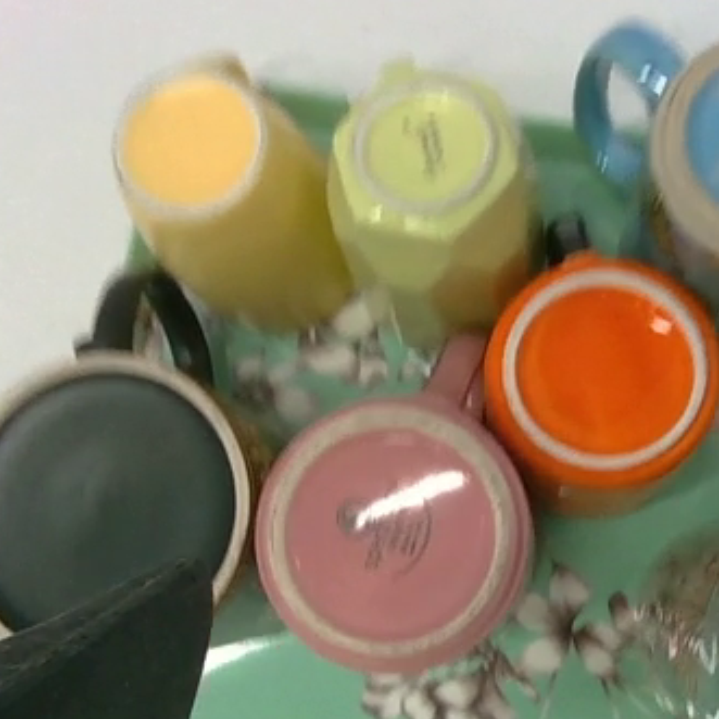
### Comparing the pink mug seen at column 394, row 520 with the yellow mug seen at column 220, row 177, which one lies closer to the fingertips of the gripper?
pink mug

### I'm trying to figure out the layout here. Is the orange mug seen at column 602, row 363 on the left or the right of the yellow mug seen at column 220, row 177 in the photo?
right

### Vertical direction only, in the image: which way is the pink mug seen at column 394, row 520 from the orange mug seen at column 602, row 363, up or down?
down

### Does pushing the gripper 20 centimetres ahead make its fingertips overshoot the orange mug seen at column 602, row 363?
yes

